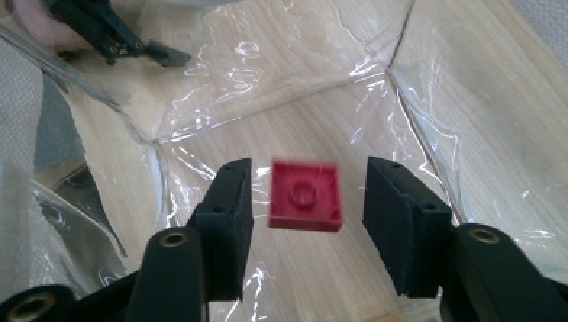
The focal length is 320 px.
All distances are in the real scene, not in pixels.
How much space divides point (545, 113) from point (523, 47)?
0.07 m

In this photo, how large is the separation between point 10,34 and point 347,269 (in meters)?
0.35

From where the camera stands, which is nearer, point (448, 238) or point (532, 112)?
point (448, 238)

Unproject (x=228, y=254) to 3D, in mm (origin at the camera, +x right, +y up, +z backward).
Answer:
(-13, -22, -74)

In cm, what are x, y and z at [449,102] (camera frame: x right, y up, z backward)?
(14.8, 5.2, -28.0)

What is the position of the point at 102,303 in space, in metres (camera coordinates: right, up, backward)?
(-0.035, -0.028, -0.061)

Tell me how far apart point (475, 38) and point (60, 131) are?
16.36 inches

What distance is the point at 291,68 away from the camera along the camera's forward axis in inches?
12.00

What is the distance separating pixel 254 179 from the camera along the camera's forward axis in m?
0.28

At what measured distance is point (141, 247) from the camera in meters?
0.28

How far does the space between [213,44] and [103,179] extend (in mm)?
171

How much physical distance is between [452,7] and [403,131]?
0.449ft

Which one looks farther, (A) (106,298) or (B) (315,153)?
(B) (315,153)

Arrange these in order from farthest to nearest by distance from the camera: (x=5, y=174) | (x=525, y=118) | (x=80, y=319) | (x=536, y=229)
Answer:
1. (x=525, y=118)
2. (x=536, y=229)
3. (x=5, y=174)
4. (x=80, y=319)

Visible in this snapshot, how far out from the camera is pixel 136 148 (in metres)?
0.30

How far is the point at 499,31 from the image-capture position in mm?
292

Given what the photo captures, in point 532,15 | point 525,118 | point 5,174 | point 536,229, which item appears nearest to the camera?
point 5,174

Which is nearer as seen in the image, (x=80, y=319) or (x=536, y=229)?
(x=80, y=319)

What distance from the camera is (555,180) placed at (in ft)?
0.84

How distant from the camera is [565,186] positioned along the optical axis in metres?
0.25

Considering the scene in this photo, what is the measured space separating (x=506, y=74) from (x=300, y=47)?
188mm

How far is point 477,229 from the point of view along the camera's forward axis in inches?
2.71

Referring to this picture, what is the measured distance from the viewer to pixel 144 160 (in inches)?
11.70
